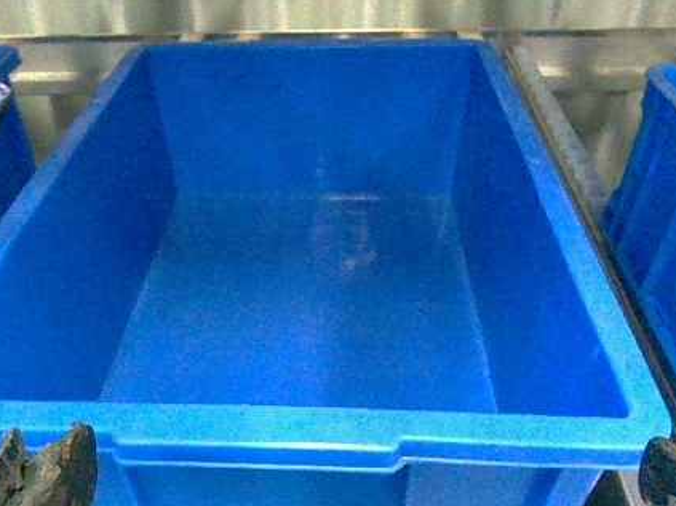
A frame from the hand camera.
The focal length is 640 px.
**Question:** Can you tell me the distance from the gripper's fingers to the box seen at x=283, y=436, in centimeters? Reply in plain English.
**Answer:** Distance from the fingertips to the box seen at x=283, y=436: 16.3 cm.

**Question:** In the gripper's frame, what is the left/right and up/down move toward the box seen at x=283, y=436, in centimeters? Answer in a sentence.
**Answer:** It's 2.2 cm to the left and 10.5 cm down in the gripper's frame.

